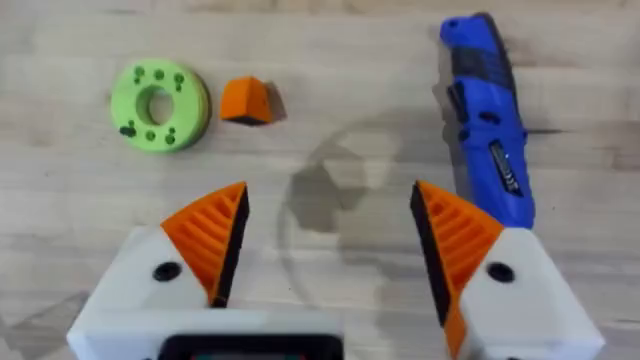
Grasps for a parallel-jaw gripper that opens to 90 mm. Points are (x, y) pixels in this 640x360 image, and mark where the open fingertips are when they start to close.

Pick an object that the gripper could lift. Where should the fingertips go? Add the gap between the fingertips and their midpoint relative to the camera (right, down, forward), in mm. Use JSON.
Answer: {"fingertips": [[217, 104], [269, 96]], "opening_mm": 44, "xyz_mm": [-66, -60, 296]}

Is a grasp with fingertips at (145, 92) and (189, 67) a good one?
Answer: No

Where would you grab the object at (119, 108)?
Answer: [[165, 104], [175, 52]]

